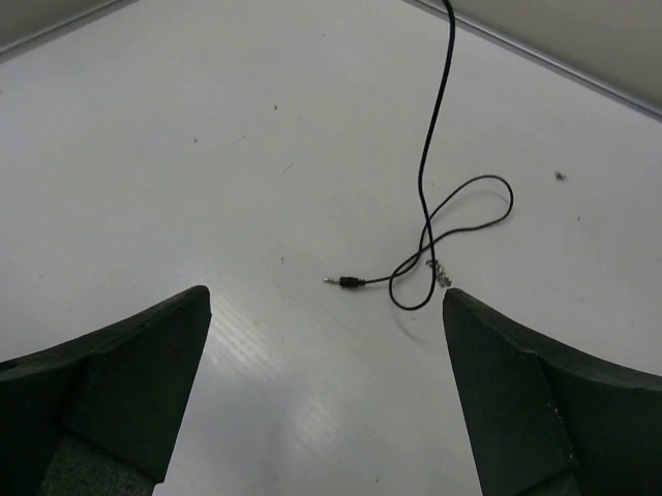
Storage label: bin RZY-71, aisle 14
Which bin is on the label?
RZY-71

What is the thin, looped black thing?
It is a cable with a small metal-tipped plug on its end.

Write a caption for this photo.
A thin black cable lies loosely looped on a pale, slightly dirty surface between two dark gripper fingers.

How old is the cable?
Can't tell from the photo.

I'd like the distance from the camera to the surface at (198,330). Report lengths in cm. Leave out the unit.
13.7

